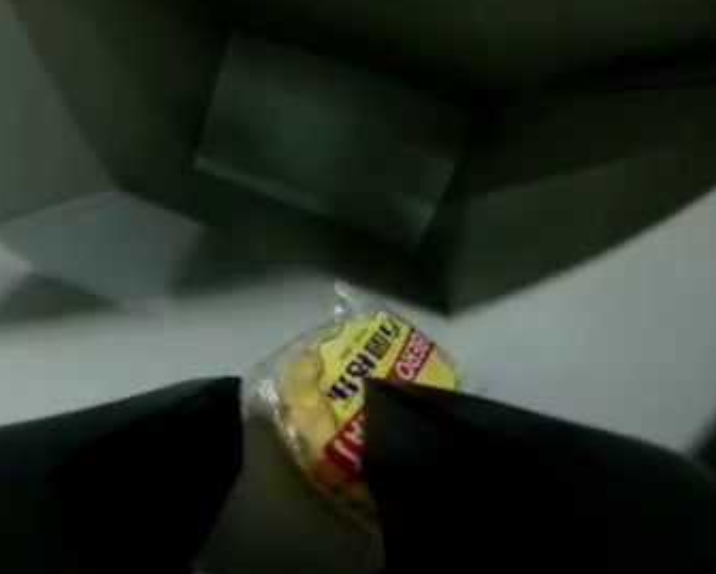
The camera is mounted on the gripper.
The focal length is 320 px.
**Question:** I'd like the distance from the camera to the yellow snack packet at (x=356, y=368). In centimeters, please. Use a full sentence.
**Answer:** In camera coordinates, the yellow snack packet at (x=356, y=368) has a depth of 12.9 cm.

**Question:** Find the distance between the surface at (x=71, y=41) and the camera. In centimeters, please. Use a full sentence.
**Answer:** The camera is separated from the surface at (x=71, y=41) by 10.7 cm.

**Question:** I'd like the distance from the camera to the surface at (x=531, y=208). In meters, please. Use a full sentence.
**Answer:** The z-distance from the camera to the surface at (x=531, y=208) is 0.213 m.

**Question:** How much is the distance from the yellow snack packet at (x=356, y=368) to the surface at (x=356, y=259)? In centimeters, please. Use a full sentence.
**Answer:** The actual distance between the yellow snack packet at (x=356, y=368) and the surface at (x=356, y=259) is close to 20.6 cm.

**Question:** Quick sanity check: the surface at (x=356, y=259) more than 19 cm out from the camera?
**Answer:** yes

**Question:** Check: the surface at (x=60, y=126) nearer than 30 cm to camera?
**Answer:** yes

